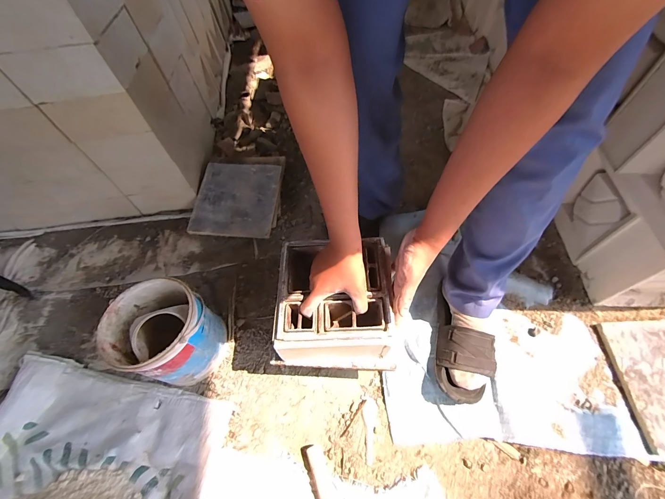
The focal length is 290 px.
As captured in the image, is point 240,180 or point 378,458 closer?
point 378,458

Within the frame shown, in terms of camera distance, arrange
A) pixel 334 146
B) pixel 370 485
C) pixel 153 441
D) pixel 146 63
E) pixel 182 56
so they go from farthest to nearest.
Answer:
pixel 182 56
pixel 146 63
pixel 153 441
pixel 370 485
pixel 334 146

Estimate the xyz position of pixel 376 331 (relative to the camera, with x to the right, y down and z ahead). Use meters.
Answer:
(0.071, 0.134, 0.475)

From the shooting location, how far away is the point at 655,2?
21.0cm

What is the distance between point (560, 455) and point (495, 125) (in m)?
0.628

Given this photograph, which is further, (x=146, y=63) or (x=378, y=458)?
(x=146, y=63)

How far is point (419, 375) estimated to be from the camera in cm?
61.4

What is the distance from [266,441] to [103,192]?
81.5 cm

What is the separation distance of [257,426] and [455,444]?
40.2 centimetres

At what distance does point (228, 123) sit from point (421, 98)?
75.7 centimetres

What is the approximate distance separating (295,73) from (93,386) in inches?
31.11

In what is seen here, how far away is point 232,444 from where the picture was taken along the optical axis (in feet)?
1.926

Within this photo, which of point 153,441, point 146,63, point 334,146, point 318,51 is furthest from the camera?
point 146,63

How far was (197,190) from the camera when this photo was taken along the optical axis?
2.911 feet

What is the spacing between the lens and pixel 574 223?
0.736 metres

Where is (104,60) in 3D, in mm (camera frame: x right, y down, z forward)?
(-451, -375, 575)

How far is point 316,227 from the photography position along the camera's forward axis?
855 mm

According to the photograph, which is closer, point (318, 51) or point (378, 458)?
point (318, 51)

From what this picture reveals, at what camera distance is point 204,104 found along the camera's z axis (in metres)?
1.095

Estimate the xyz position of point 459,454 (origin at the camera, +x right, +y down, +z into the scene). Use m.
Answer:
(0.247, 0.399, 0.565)

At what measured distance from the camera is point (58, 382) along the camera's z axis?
2.169 ft

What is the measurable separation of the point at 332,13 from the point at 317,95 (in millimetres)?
76

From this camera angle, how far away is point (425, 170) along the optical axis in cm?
94.2
